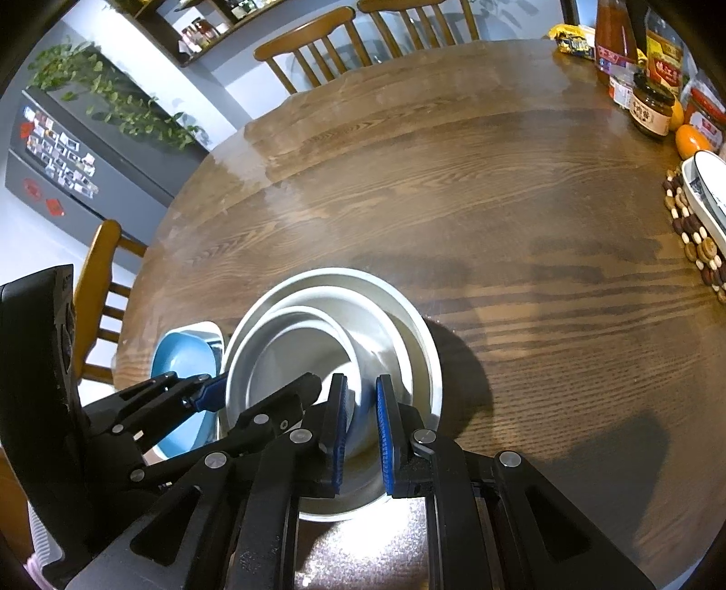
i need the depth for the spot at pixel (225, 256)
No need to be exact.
32 cm.
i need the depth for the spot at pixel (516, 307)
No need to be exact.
16 cm.
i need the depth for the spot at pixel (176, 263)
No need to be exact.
39 cm.
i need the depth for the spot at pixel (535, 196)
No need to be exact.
18 cm.
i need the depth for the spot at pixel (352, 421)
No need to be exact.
10 cm.
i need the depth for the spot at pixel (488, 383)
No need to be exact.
15 cm.
